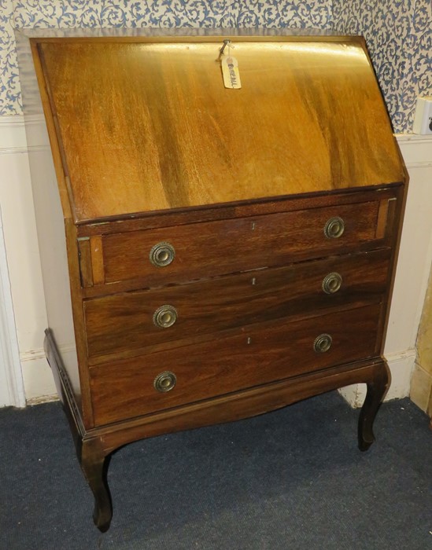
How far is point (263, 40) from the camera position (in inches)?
65.9

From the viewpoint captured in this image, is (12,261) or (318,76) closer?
(318,76)

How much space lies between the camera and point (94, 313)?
146 cm

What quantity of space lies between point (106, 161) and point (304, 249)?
2.03 feet

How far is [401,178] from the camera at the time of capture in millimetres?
1710

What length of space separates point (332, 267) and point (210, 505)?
88 cm

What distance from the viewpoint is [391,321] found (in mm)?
2316

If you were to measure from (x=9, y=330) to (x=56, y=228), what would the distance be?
0.80 meters

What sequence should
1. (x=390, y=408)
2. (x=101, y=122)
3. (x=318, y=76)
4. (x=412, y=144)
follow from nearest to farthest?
(x=101, y=122) < (x=318, y=76) < (x=412, y=144) < (x=390, y=408)

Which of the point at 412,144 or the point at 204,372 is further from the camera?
the point at 412,144

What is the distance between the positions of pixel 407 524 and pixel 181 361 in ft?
3.01

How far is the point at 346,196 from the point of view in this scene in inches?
64.6

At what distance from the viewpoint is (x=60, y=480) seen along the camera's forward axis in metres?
1.98

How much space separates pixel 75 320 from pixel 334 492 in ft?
3.60

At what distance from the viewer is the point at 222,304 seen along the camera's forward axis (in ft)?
5.31

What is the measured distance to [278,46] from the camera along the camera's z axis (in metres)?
1.68

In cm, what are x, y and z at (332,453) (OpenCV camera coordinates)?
(43, 66, 212)

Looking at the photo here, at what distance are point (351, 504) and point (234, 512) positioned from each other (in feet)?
1.29

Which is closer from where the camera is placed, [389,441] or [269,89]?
[269,89]

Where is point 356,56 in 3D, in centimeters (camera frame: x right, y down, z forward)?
(43, -68, 176)

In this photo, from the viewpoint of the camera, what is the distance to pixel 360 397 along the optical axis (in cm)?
236

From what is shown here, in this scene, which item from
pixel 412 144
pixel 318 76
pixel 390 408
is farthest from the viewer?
pixel 390 408

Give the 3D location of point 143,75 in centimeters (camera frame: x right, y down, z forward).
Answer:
(-19, -53, 151)
